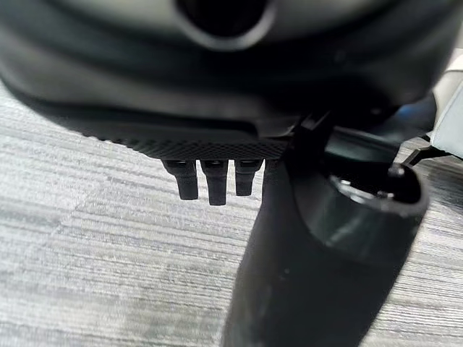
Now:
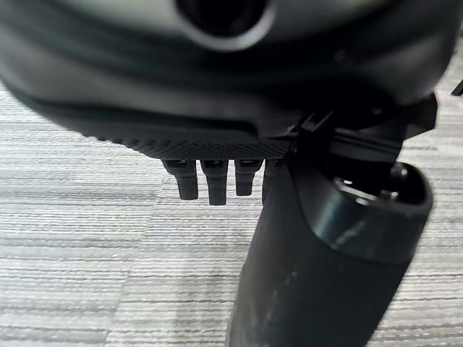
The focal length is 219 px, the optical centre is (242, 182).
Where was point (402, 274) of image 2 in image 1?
on the gripper
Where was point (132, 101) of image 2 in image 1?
on the gripper
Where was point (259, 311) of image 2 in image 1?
on the gripper
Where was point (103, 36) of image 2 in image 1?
on the gripper
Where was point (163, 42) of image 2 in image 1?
on the gripper
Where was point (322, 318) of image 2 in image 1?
on the gripper
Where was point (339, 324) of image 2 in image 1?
on the gripper
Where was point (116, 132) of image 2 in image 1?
on the gripper
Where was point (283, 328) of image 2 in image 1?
on the gripper
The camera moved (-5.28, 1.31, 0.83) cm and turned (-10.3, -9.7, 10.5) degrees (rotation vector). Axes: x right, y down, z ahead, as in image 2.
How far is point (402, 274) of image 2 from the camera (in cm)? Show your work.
In image 1: it moves with the camera, so can't triangulate
Depth ~ 4.9 cm
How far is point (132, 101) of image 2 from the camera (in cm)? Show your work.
In image 1: it moves with the camera, so can't triangulate
Depth ~ 5.1 cm
